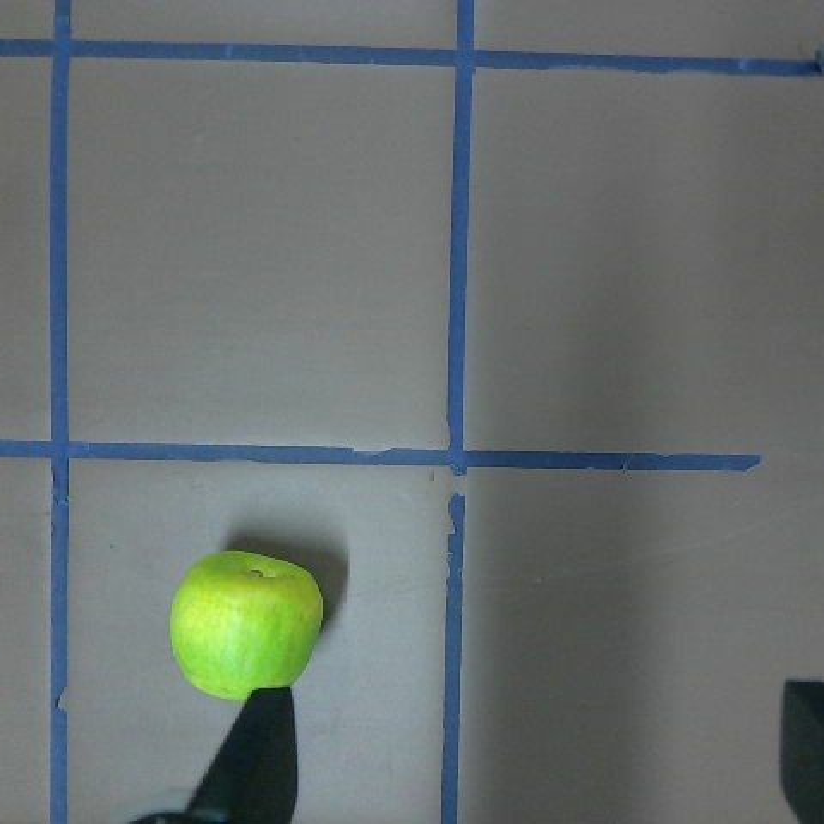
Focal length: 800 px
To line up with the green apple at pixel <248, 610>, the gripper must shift left.
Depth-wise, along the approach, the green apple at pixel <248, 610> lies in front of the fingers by 0.250 m.
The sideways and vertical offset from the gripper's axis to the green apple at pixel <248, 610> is 0.132 m to the left and 0.074 m down.
